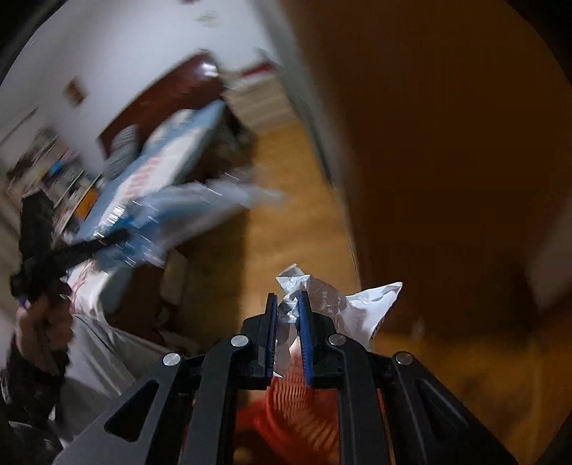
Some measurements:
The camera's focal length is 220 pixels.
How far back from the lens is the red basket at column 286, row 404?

44.7 centimeters

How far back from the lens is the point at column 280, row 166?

134.6 centimeters

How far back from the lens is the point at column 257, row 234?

105.9 centimeters

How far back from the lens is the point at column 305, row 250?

89.8 centimeters

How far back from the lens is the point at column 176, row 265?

105.3 centimeters

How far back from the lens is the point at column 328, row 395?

50.5 centimeters

